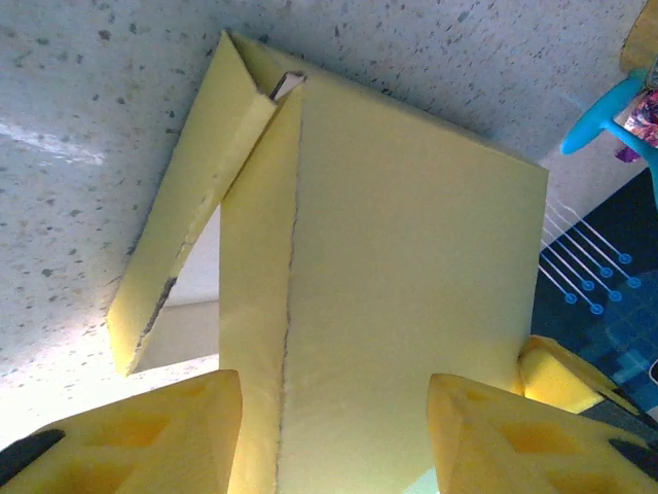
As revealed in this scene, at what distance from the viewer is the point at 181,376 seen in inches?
10.40

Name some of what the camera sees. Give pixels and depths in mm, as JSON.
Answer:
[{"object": "lid panel", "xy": [411, 289], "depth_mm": 136}]

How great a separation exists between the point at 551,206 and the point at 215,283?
17.12 inches

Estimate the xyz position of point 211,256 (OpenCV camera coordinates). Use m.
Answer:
(-0.053, 0.005, 0.180)

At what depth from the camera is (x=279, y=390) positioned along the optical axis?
0.335ft

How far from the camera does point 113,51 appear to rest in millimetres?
96

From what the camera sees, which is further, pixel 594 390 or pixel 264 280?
pixel 594 390

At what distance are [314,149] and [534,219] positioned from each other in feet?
0.541

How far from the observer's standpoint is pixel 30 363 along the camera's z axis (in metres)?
0.169

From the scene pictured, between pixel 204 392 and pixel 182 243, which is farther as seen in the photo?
pixel 182 243

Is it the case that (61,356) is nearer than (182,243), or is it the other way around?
(182,243)

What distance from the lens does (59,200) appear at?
11.8cm

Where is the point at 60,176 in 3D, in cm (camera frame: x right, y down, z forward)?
(-7.7, -2.0, 11.3)

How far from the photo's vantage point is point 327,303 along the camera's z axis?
4.24 inches

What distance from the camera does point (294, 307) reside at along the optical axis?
0.100m

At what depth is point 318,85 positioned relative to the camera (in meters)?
0.095

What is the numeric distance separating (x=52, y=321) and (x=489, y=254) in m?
0.184

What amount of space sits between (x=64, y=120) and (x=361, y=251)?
0.280 ft
